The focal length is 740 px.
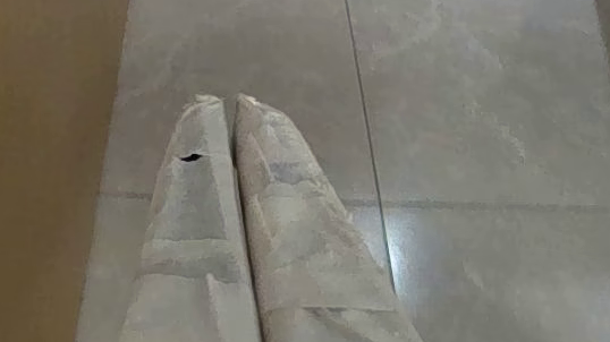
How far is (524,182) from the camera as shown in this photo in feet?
3.727

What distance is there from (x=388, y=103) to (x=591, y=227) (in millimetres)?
336

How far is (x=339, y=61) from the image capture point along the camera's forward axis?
1275mm

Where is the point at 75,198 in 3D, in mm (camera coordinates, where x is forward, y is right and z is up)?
(835, -268, -33)

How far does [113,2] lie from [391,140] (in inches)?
18.61

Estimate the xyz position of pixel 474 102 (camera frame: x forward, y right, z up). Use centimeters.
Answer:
(124.3, 25.9, 10.9)

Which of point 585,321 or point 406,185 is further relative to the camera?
point 406,185

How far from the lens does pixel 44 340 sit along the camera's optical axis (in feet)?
2.254

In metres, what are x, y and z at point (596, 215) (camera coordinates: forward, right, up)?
(1.108, 0.390, -0.061)

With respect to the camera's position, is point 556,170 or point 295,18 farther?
point 295,18

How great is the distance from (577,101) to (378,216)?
16.64 inches

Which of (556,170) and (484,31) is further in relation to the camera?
(484,31)

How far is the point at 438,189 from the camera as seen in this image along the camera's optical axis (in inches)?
43.58

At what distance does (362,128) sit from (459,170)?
0.506ft

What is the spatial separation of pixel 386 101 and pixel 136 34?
44.1 cm

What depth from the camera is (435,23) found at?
137.4 cm

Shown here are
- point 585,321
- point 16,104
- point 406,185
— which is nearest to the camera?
point 16,104

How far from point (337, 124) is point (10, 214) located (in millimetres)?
693

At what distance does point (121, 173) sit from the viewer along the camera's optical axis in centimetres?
105.6

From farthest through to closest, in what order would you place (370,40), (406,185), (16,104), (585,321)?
1. (370,40)
2. (406,185)
3. (585,321)
4. (16,104)

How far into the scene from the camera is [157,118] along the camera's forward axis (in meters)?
1.137

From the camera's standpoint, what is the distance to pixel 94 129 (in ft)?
3.140

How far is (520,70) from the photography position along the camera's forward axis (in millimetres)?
1307
